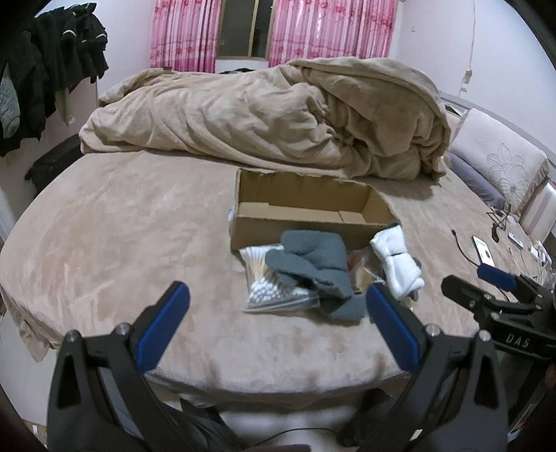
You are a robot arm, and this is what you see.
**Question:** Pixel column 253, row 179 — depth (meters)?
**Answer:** Approximately 0.347 meters.

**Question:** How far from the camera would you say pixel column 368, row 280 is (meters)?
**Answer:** The camera is 0.245 meters from pixel column 368, row 280.

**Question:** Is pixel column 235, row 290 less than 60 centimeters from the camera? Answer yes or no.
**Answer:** Yes.

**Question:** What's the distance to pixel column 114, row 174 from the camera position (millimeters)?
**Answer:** Looks like 407 millimeters.

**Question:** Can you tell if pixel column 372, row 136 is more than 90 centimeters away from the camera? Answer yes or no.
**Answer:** No.

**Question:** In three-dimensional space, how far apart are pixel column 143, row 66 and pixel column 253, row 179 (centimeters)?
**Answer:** I get 291.1 centimeters.

